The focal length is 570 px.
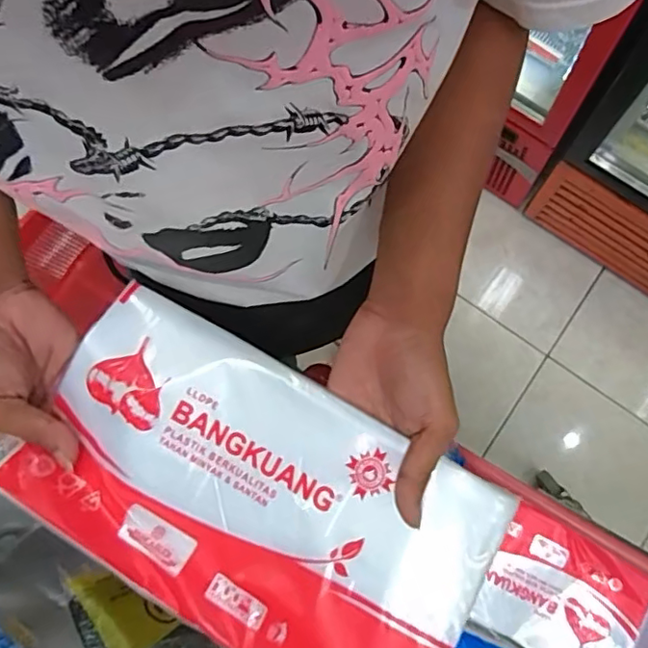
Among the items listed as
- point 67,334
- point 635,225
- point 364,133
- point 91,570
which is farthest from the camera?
point 635,225

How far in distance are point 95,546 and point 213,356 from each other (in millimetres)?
131

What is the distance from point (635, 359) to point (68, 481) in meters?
1.267

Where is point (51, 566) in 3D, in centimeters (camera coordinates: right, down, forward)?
(-50.7, 45.4, 121.9)

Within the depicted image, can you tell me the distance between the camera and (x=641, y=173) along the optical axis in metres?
0.968

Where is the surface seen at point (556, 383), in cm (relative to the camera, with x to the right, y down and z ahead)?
(55.2, 13.9, 130.8)

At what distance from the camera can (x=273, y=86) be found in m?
0.274

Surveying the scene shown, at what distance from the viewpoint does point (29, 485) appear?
0.393 m

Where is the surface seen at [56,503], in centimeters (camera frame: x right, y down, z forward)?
(-16.2, 10.8, 39.3)

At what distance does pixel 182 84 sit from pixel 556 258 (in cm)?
123.8

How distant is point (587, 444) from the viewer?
1.266m

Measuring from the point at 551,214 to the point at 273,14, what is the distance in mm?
1153

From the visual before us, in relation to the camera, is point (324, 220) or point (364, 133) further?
point (324, 220)

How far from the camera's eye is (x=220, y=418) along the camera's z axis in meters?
0.386

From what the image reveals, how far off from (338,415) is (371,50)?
0.216 metres

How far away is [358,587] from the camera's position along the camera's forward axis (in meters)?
0.348

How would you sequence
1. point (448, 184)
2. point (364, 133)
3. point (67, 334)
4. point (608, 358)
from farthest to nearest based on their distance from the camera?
1. point (608, 358)
2. point (67, 334)
3. point (448, 184)
4. point (364, 133)

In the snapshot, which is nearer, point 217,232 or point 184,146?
point 184,146

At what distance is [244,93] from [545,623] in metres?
0.572

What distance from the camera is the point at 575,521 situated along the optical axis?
21.41 inches

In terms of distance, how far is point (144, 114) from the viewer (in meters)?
0.280

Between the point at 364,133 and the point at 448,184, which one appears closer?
the point at 364,133

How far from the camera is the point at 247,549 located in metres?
0.376
